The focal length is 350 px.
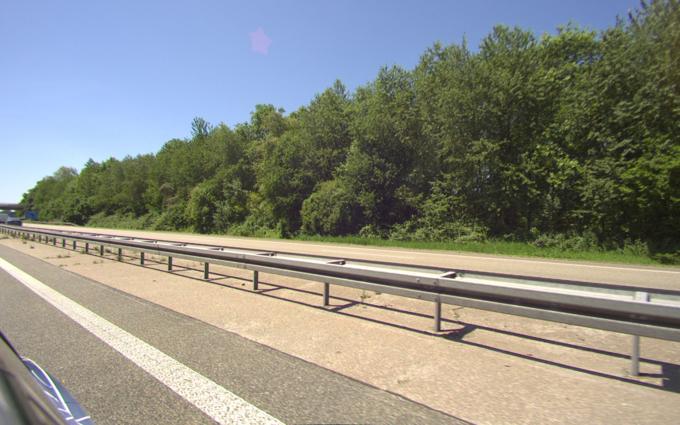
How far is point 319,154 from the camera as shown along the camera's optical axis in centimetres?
3668

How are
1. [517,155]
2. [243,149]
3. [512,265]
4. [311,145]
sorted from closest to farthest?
[512,265]
[517,155]
[311,145]
[243,149]

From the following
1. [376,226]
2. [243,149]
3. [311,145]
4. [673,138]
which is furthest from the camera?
[243,149]

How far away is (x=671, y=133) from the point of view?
20550 mm

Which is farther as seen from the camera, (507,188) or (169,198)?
(169,198)

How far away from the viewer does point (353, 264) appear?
12.8m

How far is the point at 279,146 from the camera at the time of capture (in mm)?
45413

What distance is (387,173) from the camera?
30.4 meters

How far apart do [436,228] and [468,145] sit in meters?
6.69

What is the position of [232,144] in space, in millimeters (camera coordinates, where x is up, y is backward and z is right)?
(9470, -51702, -14962)

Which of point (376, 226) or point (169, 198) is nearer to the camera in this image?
point (376, 226)

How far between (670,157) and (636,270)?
870 cm

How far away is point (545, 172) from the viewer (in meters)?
25.1

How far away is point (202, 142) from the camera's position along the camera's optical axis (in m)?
58.1

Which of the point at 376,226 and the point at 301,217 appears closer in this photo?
the point at 376,226

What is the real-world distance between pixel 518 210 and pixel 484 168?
12.6 feet

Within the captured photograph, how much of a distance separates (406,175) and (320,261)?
19.9 m

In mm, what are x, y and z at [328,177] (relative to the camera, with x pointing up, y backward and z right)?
(3757, -40602, -702)

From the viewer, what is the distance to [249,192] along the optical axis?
49528 millimetres

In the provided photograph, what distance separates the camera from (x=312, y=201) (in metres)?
35.2

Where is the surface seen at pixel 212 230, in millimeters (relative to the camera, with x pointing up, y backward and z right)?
(-2686, -50220, -17411)

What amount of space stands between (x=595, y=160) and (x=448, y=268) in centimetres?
1628

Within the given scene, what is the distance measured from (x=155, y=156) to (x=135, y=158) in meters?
4.59
